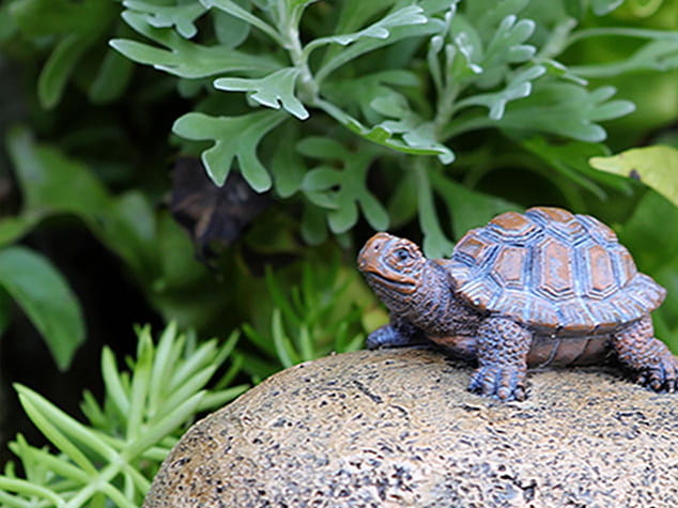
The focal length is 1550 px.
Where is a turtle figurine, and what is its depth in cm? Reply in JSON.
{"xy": [522, 301], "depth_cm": 25.6}
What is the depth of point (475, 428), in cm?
24.6
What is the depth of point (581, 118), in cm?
31.0
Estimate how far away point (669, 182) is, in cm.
31.7
